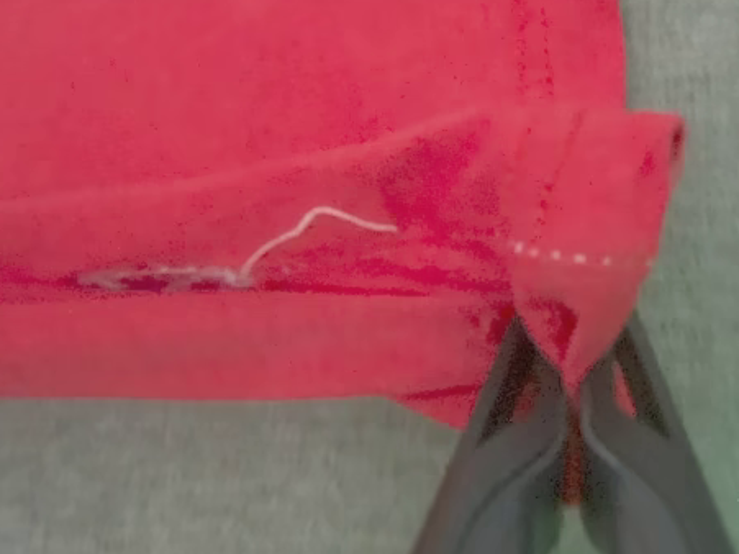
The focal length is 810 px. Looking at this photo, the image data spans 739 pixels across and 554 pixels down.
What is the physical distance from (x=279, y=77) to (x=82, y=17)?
4.5 centimetres

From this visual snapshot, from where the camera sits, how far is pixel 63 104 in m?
0.155

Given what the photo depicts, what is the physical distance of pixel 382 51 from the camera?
0.134 m

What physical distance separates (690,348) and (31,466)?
0.342 feet

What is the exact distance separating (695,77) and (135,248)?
0.091 metres

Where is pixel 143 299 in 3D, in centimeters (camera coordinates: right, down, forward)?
(-3.3, 0.3, 13.4)

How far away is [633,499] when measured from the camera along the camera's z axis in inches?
2.66

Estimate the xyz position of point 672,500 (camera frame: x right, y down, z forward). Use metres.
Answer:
(0.025, 0.019, 0.066)

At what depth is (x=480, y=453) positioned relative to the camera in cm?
7.6

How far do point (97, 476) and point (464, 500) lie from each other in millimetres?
85

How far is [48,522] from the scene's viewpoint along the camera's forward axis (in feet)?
0.467

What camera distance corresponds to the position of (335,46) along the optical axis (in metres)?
0.138

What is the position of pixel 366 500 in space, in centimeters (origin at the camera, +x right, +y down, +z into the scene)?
(0.0, 3.1, 12.2)

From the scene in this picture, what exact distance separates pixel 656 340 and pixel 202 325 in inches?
2.63

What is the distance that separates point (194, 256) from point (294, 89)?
3.1 centimetres

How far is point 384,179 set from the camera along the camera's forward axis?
117 millimetres

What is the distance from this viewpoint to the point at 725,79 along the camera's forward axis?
0.388 ft

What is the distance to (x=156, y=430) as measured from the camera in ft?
0.454
